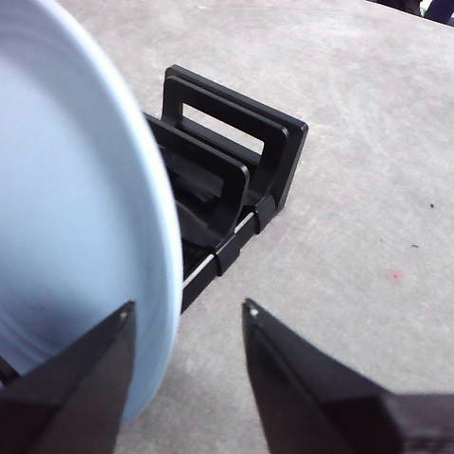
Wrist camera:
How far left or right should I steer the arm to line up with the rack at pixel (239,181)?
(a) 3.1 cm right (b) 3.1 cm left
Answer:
(a) 3.1 cm right
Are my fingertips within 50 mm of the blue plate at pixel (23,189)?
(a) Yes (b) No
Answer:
(b) No
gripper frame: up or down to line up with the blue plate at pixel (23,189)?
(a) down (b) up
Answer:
(b) up
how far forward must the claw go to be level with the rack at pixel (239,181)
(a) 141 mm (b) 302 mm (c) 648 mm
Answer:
(a) 141 mm
